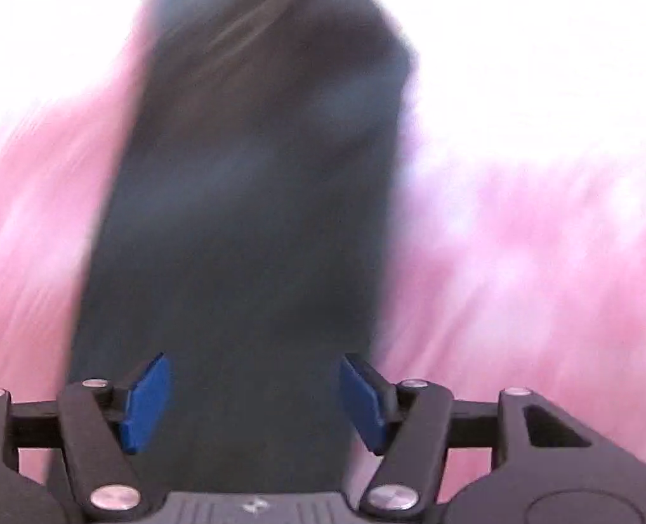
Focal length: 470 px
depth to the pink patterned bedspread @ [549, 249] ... 0.21 m
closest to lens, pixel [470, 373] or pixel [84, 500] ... pixel [84, 500]
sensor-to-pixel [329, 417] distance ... 0.20 m
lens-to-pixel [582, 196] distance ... 0.21 m
